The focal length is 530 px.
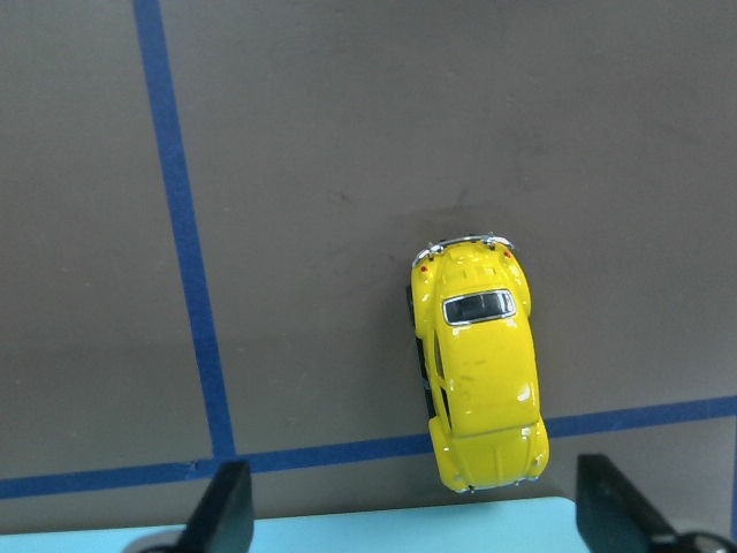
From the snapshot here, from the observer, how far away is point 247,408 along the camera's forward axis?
237mm

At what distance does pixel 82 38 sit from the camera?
205 millimetres

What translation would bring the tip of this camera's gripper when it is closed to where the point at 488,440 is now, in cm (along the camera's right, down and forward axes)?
(3.2, 0.3, 4.1)

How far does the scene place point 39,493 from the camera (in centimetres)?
24.3

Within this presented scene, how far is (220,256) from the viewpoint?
0.223 m

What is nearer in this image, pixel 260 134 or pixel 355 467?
pixel 260 134

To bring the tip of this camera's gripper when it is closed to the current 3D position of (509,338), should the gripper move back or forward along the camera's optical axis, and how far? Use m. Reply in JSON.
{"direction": "forward", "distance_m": 0.033}

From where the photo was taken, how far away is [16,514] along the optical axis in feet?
0.803

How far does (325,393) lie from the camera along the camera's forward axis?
9.33 inches

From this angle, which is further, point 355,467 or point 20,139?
point 355,467

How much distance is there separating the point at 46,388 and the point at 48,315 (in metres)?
0.034

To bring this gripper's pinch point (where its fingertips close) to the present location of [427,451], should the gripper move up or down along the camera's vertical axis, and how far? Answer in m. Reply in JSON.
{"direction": "down", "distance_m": 0.022}

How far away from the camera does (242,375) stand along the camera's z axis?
234 millimetres

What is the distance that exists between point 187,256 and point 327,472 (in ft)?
0.381

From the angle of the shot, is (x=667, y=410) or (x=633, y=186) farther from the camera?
(x=667, y=410)

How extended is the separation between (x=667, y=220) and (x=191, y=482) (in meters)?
0.240

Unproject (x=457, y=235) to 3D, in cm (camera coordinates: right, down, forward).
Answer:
(3.5, -1.6, 22.4)

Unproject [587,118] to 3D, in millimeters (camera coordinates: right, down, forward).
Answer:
(86, -63, 215)

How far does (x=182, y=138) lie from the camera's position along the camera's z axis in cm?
21.3

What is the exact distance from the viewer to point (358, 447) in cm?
24.3

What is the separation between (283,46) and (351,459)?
0.587 feet

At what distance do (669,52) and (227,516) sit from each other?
22.6 centimetres

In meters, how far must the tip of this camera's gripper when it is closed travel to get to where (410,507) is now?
0.103

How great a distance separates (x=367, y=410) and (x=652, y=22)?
198mm

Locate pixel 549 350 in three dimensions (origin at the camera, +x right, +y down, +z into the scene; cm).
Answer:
(7.7, 3.4, 23.6)
